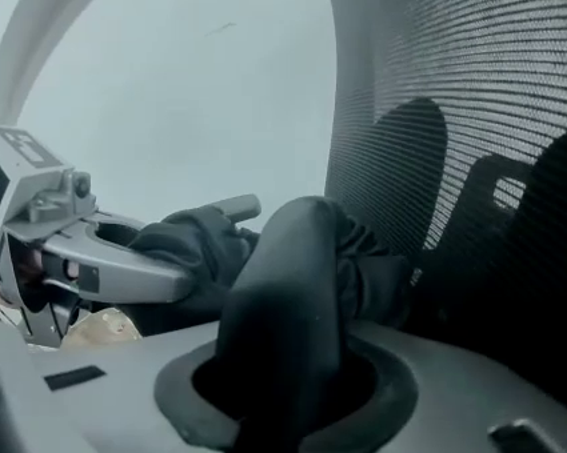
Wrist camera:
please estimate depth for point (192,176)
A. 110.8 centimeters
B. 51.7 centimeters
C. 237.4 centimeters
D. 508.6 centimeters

B. 51.7 centimeters

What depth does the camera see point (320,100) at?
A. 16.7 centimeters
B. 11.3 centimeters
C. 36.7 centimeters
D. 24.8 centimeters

C. 36.7 centimeters

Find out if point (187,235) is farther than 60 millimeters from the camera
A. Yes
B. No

A. Yes

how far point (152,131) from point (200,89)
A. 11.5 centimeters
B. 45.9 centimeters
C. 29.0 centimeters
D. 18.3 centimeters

D. 18.3 centimeters

